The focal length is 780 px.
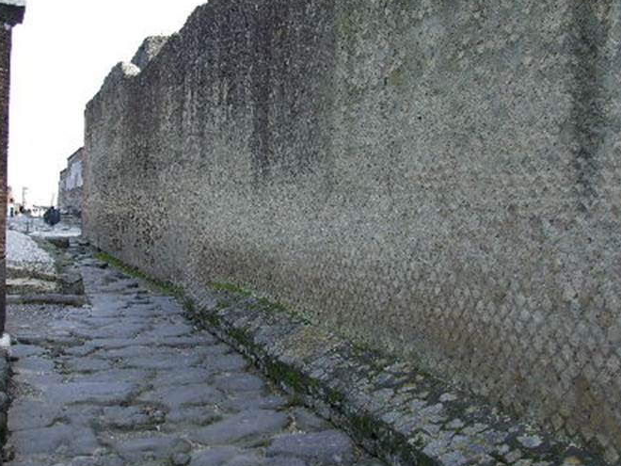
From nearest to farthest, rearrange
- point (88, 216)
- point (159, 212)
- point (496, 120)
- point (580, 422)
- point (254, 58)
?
point (580, 422), point (496, 120), point (254, 58), point (159, 212), point (88, 216)

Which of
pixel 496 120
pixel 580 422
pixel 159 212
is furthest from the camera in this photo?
pixel 159 212

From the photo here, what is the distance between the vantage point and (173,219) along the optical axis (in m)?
10.2

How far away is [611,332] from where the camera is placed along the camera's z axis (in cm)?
299

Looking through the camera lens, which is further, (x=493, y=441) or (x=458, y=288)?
(x=458, y=288)

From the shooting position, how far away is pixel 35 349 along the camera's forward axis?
613cm

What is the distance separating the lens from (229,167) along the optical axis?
7.95m

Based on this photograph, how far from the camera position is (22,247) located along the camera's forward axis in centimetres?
1238

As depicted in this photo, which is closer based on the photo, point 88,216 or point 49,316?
point 49,316

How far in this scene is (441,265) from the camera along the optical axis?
4170mm

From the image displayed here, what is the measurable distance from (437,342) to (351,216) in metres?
1.33

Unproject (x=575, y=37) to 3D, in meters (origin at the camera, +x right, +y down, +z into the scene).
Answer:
(1.08, -0.80, 3.22)

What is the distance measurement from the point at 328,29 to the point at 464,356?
9.35 ft

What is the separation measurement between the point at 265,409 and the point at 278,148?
261 centimetres

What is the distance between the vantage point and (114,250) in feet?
48.6

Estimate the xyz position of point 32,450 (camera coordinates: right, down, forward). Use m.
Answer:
(-1.38, 1.08, 3.81)

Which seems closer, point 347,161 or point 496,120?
point 496,120

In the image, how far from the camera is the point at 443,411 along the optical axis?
12.5ft

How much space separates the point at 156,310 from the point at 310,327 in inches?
136

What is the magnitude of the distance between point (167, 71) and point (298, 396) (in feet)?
23.1

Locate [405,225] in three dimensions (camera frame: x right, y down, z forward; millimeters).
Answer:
(551, -45, 4562)

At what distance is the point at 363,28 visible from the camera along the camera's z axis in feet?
17.0

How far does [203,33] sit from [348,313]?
508 cm
